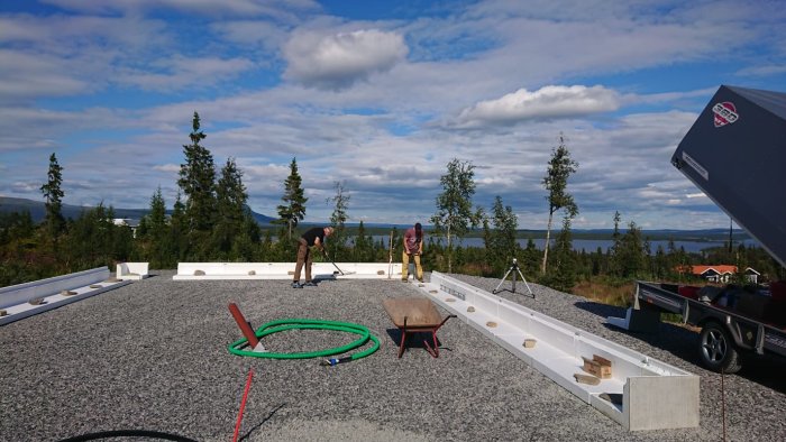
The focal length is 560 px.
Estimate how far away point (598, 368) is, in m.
6.773
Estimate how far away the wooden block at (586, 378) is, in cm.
653.5
